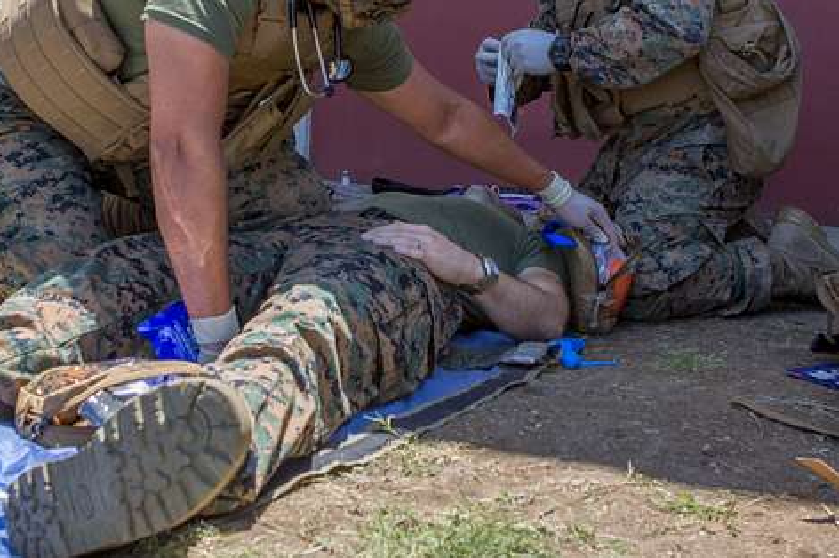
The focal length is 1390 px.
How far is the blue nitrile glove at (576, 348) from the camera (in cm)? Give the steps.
Opposite edges: (554, 361), (613, 361)
True size ~ 15.0 cm
Apparent size = 613 - 554 = 59 px
Distance from the camera = focal length * true size / apparent size = 1390 * 15.0 / 59 = 353.4 cm
